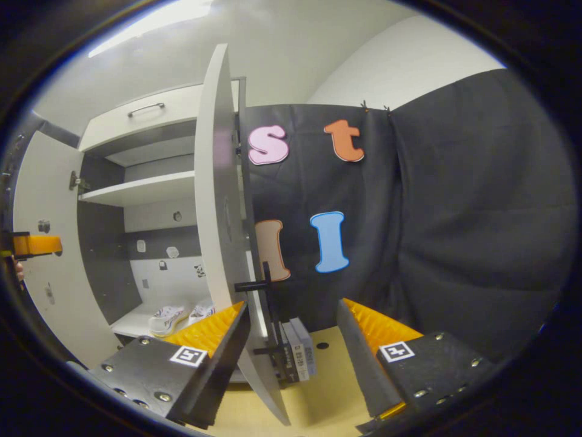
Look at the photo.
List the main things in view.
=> Cabinet, open doors, letter cutouts, black cloth, gripper jaws
which of pixel 410,292 and pixel 301,341 does the camera see from farther away
Reply in plain English.
=> The more distant is pixel 410,292.
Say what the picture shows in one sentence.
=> A wide-angle view shows a two-jawed gripper in front of an open white cabinet, with colourful letter shapes on black fabric beside it.
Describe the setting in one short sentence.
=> It is an indoor space with pale walls and a black cloth backdrop.
Which has more distance from the camera: pixel 327,318 or the point at 180,316? Reply in plain English.
=> That would be pixel 327,318.
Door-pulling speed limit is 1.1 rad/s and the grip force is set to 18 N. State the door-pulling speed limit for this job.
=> 1.1 rad/s
